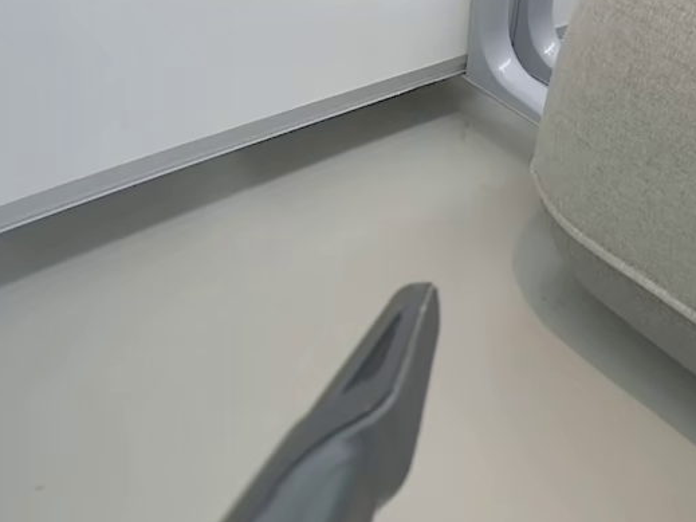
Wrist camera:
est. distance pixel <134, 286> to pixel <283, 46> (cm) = 22
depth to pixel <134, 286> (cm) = 56
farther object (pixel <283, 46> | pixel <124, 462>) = pixel <283, 46>
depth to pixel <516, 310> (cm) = 52
